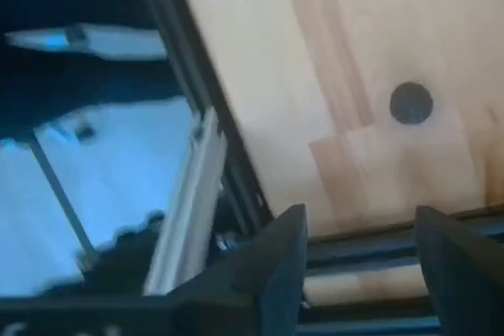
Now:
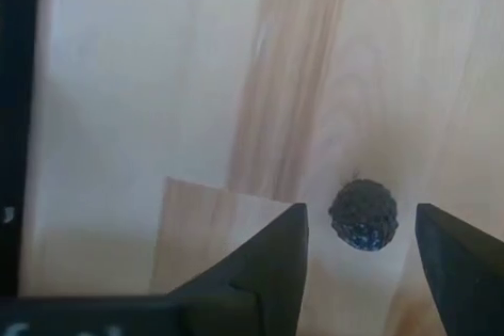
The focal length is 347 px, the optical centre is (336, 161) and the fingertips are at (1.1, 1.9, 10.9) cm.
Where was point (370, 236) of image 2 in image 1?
[418, 115]
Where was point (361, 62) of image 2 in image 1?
[361, 23]
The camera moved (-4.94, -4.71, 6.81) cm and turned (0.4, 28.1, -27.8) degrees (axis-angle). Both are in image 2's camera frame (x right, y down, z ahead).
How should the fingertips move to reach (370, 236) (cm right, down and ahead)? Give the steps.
In image 1: (418, 115)
Lens distortion: small
Corrected for the turn = (418, 115) rotated by (-0.4, -28.1, 27.8) degrees = (263, 120)
Disparity in y = 120 − 236 = -116 px
Pixels from centre = 120 − 161 = -41 px
Depth = (focal length × move down − pixels from centre × move ahead) ÷ disparity = (347 × (-4.71) − (-41) × 6.81) ÷ (-116) = (-1634.37 − (-279.21)) ÷ (-116) = -1355.16 ÷ (-116) = 11.7 cm
Right of the camera = (x − centre x) × depth ÷ focal length = (370 − 336) × 11.7 ÷ 347 = 1.1 cm
Down from the camera = (y − centre y) × depth ÷ focal length = (236 − 161) × 11.7 ÷ 347 = 2.5 cm
From the fingertips = (right, down, depth) − fingertips = (1.1, 2.5, 11.7) − (1.1, 1.9, 10.9) = (0.0, 0.6, 0.8) cm
Would closing now pinch that exact spot? yes
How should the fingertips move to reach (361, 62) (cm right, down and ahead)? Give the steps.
In image 1: (361, 23)
Lens distortion: small
Corrected for the turn = (361, 23) rotated by (-0.4, -28.1, 27.8) degrees = (256, 7)
Disparity in x = 256 − 361 = -105 px
Pixels from centre = 256 − 336 = -80 px
Depth = (focal length × move right − pixels from centre × move ahead) ÷ disparity = (347 × (-4.94) − (-80) × 6.81) ÷ (-105) = (-1714.18 − (-544.8)) ÷ (-105) = -1169.38 ÷ (-105) = 11.1 cm
Right of the camera = (x − centre x) × depth ÷ focal length = (361 − 336) × 11.1 ÷ 347 = 0.8 cm
Down from the camera = (y − centre y) × depth ÷ focal length = (62 − 161) × 11.1 ÷ 347 = -3.2 cm
From the fingertips = (right, down, depth) − fingertips = (0.8, -3.2, 11.1) − (1.1, 1.9, 10.9) = (-0.3, -5.1, 0.2) cm
Would closing now pinch that exact spot? no
